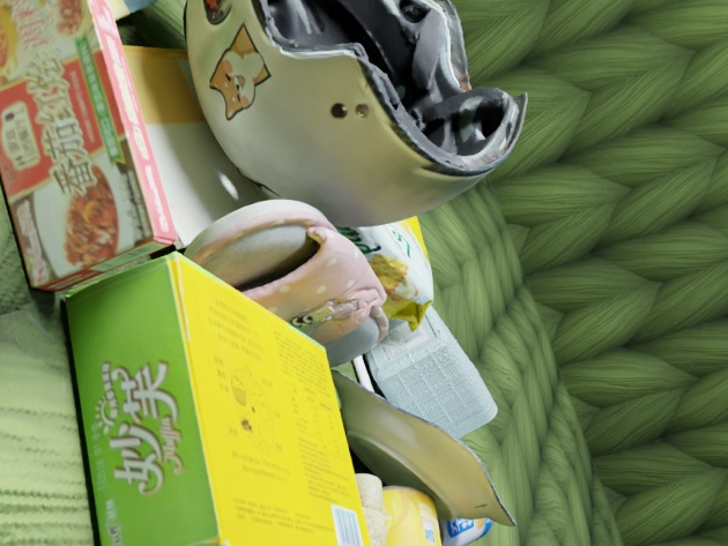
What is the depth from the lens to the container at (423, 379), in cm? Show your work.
Edges: (390, 320), (468, 433)
Real size across the view ≈ 13.4 cm
Size in the image = √((468 - 390)² + (433 - 320)²) = 137 px
Focal length ≈ 1060 px
Distance = focal length · real size / size in the image = 1060 · 13.4 / 137 = 103.7 cm
